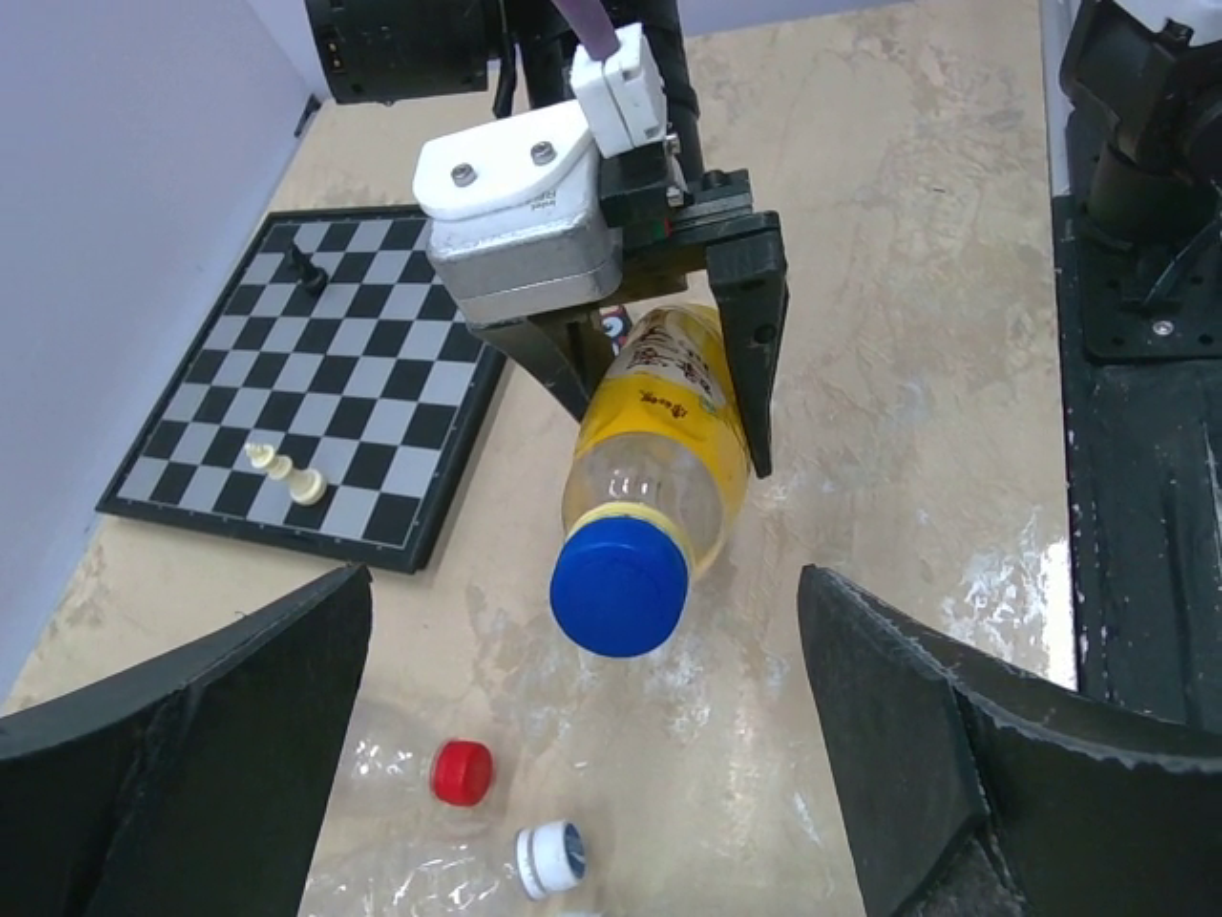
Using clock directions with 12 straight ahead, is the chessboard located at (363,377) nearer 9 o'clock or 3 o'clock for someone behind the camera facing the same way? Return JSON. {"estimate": "9 o'clock"}
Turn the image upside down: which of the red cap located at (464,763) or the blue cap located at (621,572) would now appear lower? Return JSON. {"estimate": "the blue cap"}
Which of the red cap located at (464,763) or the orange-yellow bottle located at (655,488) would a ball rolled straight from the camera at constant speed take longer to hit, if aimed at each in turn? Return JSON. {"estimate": "the red cap"}
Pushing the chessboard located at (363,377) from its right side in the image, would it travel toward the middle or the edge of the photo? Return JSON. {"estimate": "the edge"}
